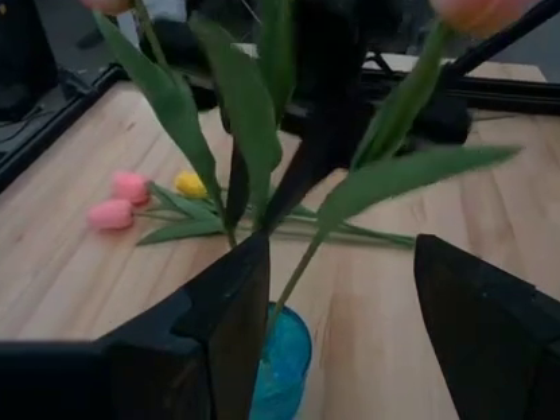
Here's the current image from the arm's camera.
Input: Which side of the broad leaf at (384, 178) do I nudge, left or right, so it ends up closer to the middle of the image?
A: right
B: left
Output: A
Input: To focus on the pink bloom at (109, 216) instead of the broad leaf at (384, 178), should a photographer set the lens nearer or farther?
A: nearer
B: farther
Output: B
Input: If each half of the frame held a separate inventory, which half's inventory, left or right, would contain the broad leaf at (384, 178)?
A: right
B: left
Output: A
Input: If the pink bloom at (109, 216) were pushed a little toward the left edge of the frame, would it get farther from the centre?
A: no
B: yes
Output: B
